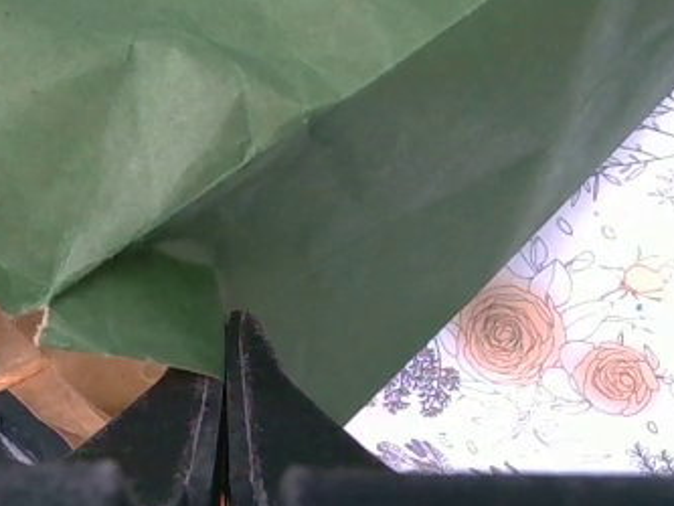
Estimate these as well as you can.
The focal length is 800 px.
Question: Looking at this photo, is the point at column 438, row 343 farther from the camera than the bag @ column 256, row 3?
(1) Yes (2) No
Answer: 1

